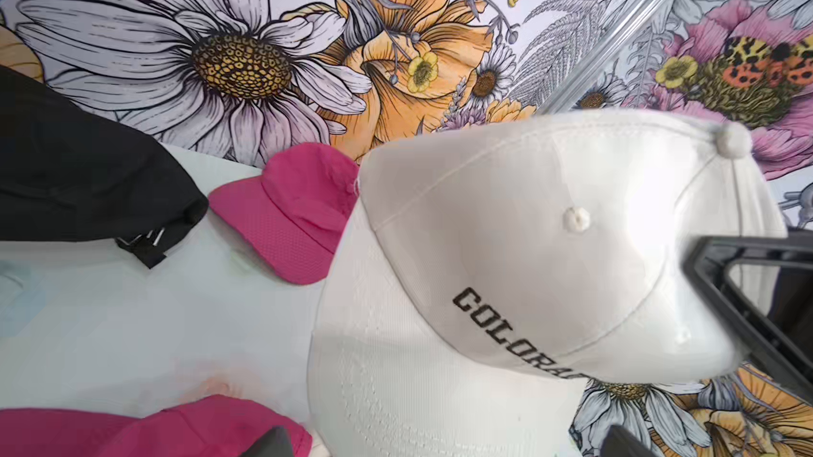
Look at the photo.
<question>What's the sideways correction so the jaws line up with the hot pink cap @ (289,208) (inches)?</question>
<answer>8.5 inches left</answer>
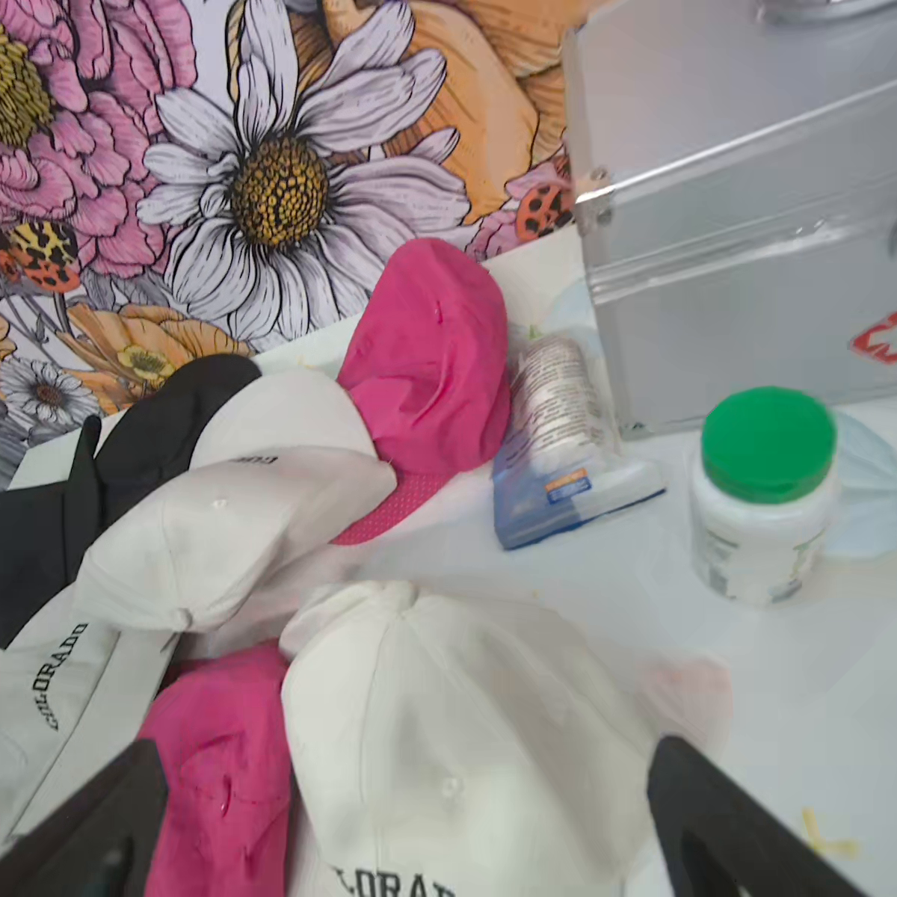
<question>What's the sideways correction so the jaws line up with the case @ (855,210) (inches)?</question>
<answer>6.8 inches right</answer>
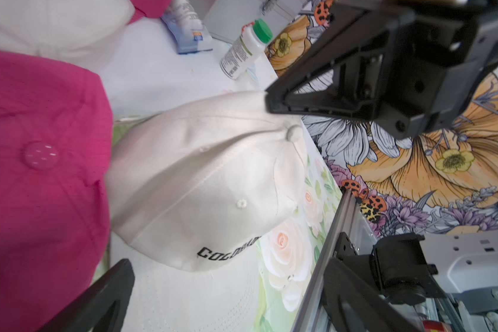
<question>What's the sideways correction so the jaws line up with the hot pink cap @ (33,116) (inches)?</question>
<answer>4.9 inches left</answer>
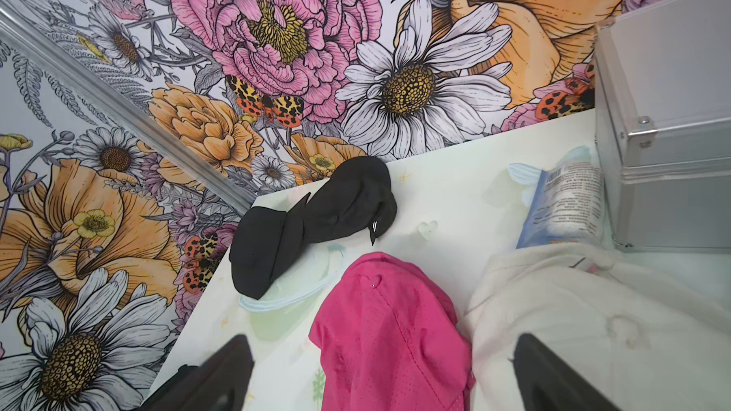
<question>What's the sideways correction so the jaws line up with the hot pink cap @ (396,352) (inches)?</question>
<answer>0.5 inches right</answer>
